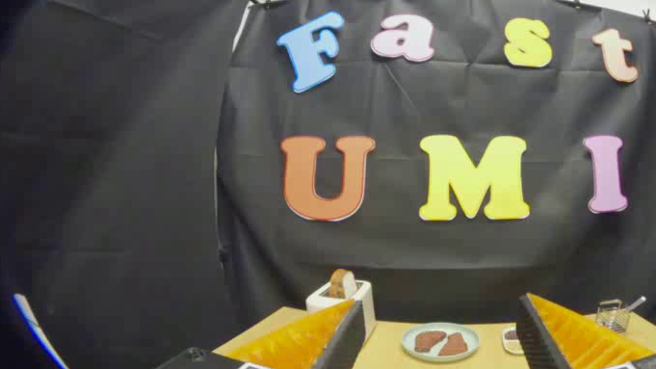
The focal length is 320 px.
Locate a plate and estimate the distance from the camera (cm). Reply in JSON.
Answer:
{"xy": [440, 341], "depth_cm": 68.0}

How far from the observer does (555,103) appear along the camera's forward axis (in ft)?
2.682

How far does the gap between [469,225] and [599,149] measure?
0.550 metres

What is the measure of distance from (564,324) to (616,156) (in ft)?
3.540

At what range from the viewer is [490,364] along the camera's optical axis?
1.760 feet

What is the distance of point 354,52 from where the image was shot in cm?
105.9

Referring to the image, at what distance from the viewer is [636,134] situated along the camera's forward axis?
2.257 ft

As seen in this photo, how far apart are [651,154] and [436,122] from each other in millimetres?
824

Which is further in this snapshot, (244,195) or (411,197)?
(244,195)

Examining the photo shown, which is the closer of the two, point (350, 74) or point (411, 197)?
point (411, 197)

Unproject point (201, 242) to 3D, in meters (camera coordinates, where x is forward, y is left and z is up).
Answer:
(1.022, 0.453, -0.218)

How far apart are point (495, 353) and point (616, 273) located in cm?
59.0

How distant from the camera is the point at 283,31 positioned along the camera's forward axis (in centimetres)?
115.8

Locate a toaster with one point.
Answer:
[342,297]

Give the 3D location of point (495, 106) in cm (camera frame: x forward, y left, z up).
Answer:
(88.4, -52.4, 29.7)

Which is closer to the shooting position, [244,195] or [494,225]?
[494,225]

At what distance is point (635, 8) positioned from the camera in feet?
2.266

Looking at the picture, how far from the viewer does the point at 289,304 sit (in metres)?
1.057

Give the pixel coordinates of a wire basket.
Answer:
(613,315)

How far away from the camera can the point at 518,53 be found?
86.8cm
